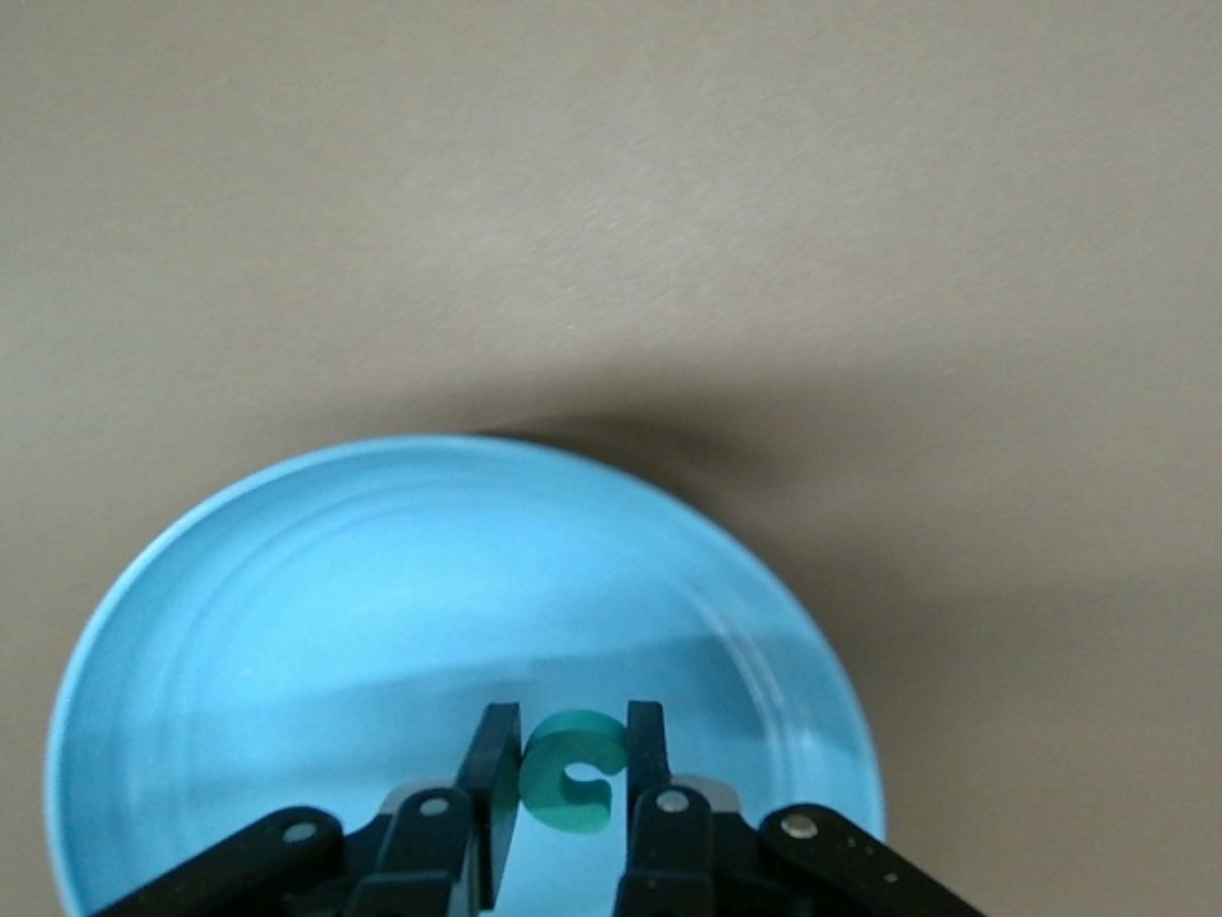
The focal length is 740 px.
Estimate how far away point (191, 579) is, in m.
0.17
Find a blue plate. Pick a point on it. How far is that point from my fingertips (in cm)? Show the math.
Where the fingertips would meet: at (570, 746), depth ≈ 16.4 cm
Blue plate: at (308, 644), depth ≈ 18.7 cm
Ahead = object depth - fingertip depth = 18.7 - 16.4 = 2.3 cm
Right of the fingertips ≈ -6.8 cm
Down from the fingertips ≈ -1.7 cm
Straight-line distance = √(ahead² + right² + down²) = √(2.3² + (-6.8)² + (-1.7)²) = 7.4 cm
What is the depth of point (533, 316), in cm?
17.5
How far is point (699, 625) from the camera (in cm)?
18.0
